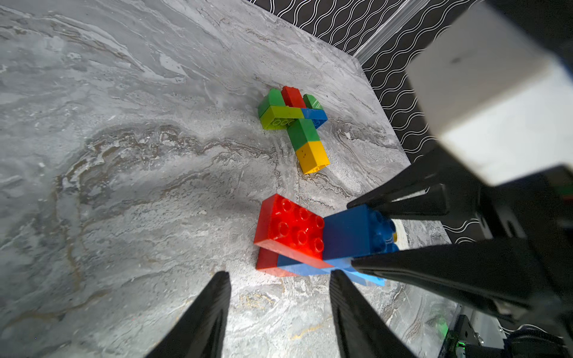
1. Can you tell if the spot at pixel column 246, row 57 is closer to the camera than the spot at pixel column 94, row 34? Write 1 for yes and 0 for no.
0
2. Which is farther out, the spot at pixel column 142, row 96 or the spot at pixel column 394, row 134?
spot at pixel column 394, row 134
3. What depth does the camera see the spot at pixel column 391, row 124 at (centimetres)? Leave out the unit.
71.3
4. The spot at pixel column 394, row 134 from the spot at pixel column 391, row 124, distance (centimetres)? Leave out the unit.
9.0
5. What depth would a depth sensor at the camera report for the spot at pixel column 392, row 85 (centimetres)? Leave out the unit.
70.0
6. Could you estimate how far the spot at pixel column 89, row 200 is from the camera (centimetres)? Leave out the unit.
15.7
